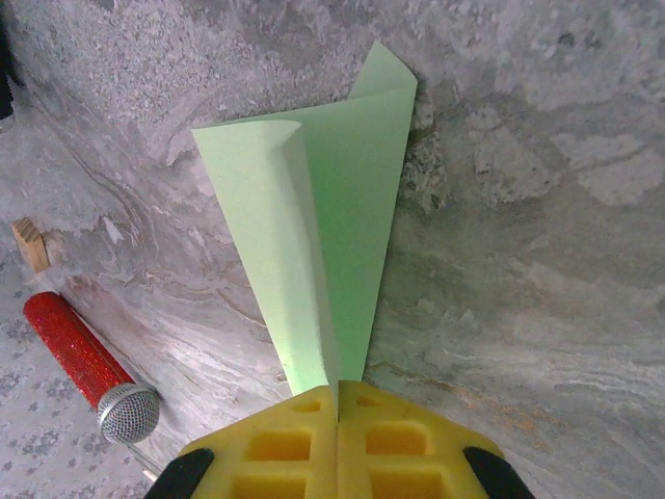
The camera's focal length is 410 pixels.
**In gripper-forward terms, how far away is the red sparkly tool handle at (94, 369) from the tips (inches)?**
About 8.9 in

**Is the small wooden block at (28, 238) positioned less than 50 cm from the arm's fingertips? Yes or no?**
Yes

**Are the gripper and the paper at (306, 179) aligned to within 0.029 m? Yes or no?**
No

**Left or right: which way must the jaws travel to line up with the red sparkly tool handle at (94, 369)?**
Left

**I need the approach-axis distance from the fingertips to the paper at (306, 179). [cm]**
About 3.5 cm

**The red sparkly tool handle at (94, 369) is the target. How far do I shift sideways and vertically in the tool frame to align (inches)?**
Left 8.9 in, down 7.6 in

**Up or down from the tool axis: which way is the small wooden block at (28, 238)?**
Down

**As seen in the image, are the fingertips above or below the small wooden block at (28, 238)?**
Below

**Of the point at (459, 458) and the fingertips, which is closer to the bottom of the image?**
The point at (459, 458)

